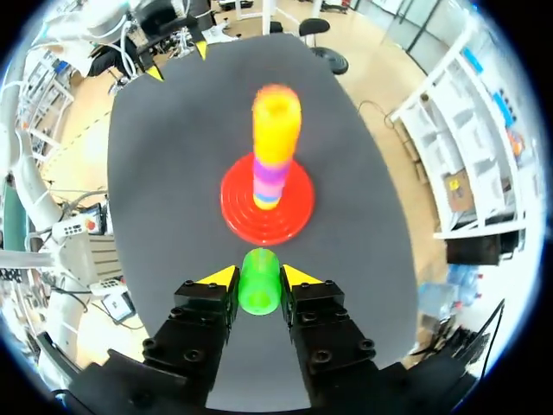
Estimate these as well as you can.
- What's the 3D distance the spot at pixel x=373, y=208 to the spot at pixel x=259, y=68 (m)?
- approximately 0.457 m
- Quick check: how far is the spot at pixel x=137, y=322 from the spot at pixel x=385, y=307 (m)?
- approximately 1.544 m
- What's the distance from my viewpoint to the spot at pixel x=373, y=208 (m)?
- approximately 0.344 m
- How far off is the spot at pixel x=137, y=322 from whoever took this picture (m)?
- approximately 0.903 m
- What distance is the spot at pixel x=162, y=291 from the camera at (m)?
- approximately 0.311 m
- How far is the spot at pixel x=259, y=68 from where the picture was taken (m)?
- approximately 0.403 m
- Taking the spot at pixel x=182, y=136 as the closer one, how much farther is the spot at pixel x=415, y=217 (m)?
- approximately 0.710 m
